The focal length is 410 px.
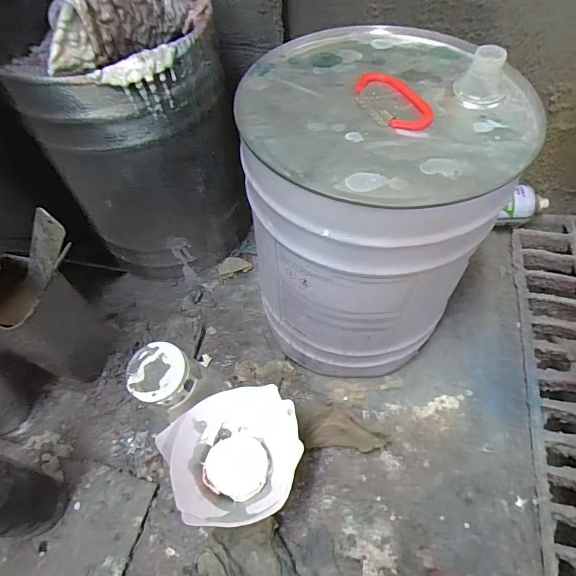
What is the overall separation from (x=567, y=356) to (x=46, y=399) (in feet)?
2.37

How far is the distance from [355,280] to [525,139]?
0.18 m

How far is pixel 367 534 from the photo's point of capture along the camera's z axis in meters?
0.47

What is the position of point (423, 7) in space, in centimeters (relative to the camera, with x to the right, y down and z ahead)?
(17.0, -35.2, 51.1)

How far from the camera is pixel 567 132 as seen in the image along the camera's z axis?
0.60 m

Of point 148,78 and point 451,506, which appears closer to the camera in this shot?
point 148,78

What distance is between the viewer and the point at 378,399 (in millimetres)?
558

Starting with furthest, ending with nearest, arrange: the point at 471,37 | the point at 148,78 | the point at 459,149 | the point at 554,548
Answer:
1. the point at 471,37
2. the point at 554,548
3. the point at 148,78
4. the point at 459,149

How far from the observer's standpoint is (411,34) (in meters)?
0.43

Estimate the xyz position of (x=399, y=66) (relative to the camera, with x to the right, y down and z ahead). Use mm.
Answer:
(111, -220, 404)

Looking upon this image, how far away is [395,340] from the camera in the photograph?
478 millimetres

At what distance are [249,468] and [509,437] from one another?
13.46 inches

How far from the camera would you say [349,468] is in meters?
0.51

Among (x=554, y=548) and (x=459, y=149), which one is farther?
(x=554, y=548)

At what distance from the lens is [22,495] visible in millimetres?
411

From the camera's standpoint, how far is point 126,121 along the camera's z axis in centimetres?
43.6

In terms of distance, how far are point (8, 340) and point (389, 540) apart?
48.5 centimetres

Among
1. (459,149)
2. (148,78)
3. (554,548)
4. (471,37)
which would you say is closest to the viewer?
(459,149)

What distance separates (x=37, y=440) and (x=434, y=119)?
1.999 feet

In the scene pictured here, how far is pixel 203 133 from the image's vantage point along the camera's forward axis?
512 millimetres

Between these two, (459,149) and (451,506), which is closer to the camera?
(459,149)

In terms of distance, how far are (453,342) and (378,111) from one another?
0.37m

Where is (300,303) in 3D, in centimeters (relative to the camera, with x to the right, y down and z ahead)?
(1.4, 1.7, 45.0)
